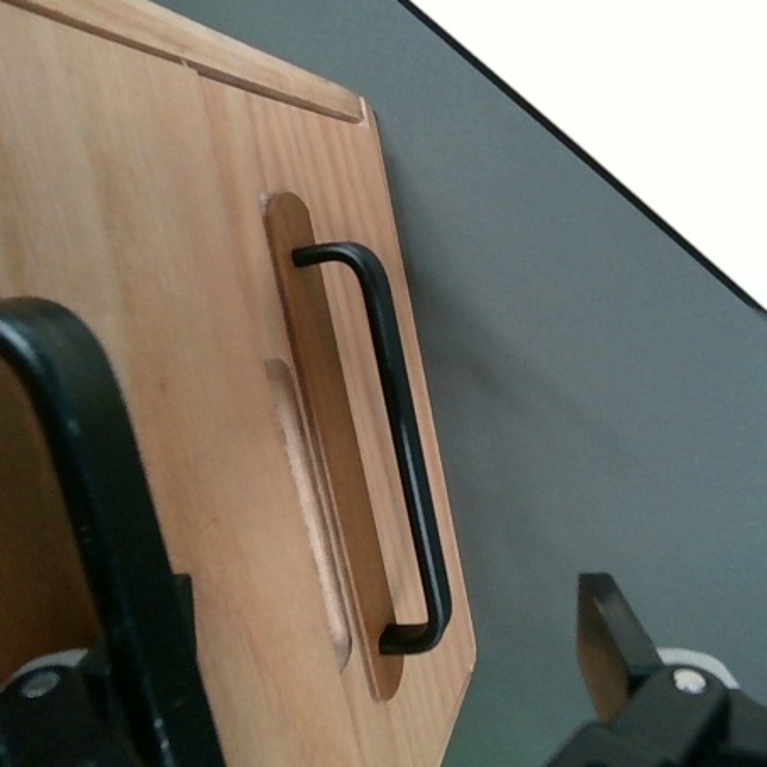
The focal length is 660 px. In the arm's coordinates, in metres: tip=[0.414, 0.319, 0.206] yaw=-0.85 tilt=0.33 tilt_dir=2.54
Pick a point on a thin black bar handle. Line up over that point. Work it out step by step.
Thin black bar handle: at (402, 639)
Spot straight below the gripper: (529, 374)
Offset right in the image ≈ -0.031 m
Offset up in the image ≈ -0.085 m
Image right, in the arm's axes = (cos(yaw), sin(yaw)) = (cos(-0.85), sin(-0.85)) = (0.660, -0.751)
Image up, in the arm's axes = (-sin(yaw), cos(yaw)) = (0.751, 0.660)
Move = offset right * image right + offset up * image up = -0.031 * (0.660, -0.751) + (-0.085) * (0.751, 0.660) = (-0.084, -0.033) m
Target = tip + move = (0.414, 0.319) + (-0.084, -0.033) = (0.330, 0.286) m
Distance to move = sqrt((-0.084)^2 + (-0.033)^2) = 0.090 m
Lined up already (within 0.02 m)? 0.090 >= 0.02, so no
